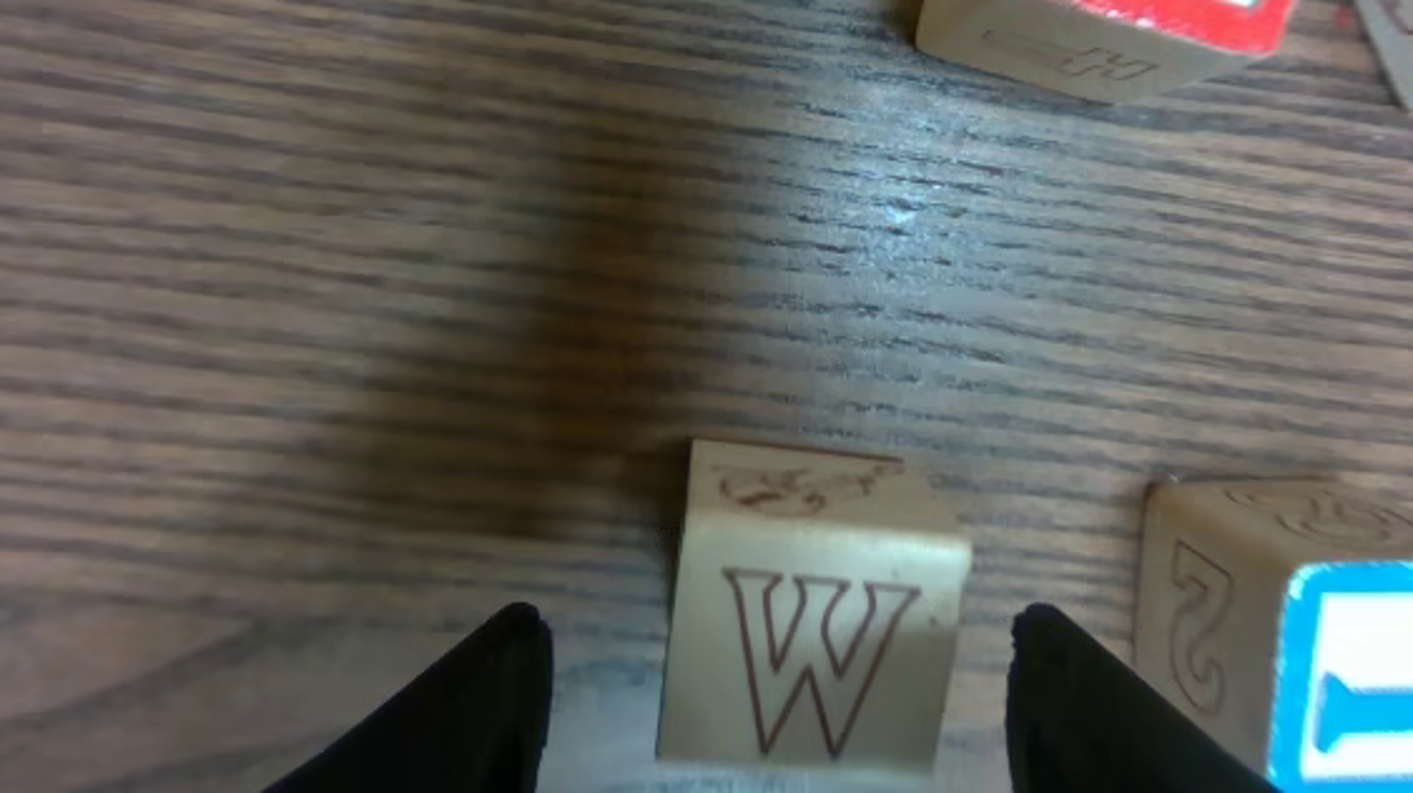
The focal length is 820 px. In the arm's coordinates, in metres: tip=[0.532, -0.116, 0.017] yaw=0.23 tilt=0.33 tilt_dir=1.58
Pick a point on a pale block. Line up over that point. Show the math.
Pale block: pixel (824, 565)
Where the gripper would land: (761, 651)
Offset right in the image ≈ 0.005 m
Offset up in the image ≈ 0.014 m
Image right, in the arm's axes = (cos(yaw), sin(yaw)) = (cos(0.23), sin(0.23)) = (0.974, 0.228)
Image up, in the arm's axes = (-sin(yaw), cos(yaw)) = (-0.228, 0.974)
Move = offset right × image right + offset up × image up = 0.005 × (0.974, 0.228) + 0.014 × (-0.228, 0.974) = (0.002, 0.015) m
New position = tip + move = (0.532, -0.116) + (0.002, 0.015) = (0.534, -0.101) m
Distance to move = √(0.002² + 0.015²) = 0.015 m
Lined up before moving (within 0.02 m)? 0.015 < 0.02, so yes
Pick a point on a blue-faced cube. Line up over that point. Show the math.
Blue-faced cube: pixel (1343, 623)
Where the gripper would land: (761, 651)
Offset right in the image ≈ 0.062 m
Offset up in the image ≈ 0.006 m
Image right, in the arm's axes = (cos(yaw), sin(yaw)) = (cos(0.23), sin(0.23)) = (0.974, 0.228)
Image up, in the arm's axes = (-sin(yaw), cos(yaw)) = (-0.228, 0.974)
Move = offset right × image right + offset up × image up = 0.062 × (0.974, 0.228) + 0.006 × (-0.228, 0.974) = (0.059, 0.020) m
New position = tip + move = (0.532, -0.116) + (0.059, 0.020) = (0.591, -0.096) m
Distance to move = √(0.059² + 0.020²) = 0.062 m
Lined up before moving (within 0.02 m)? 0.062 ≥ 0.02, so no
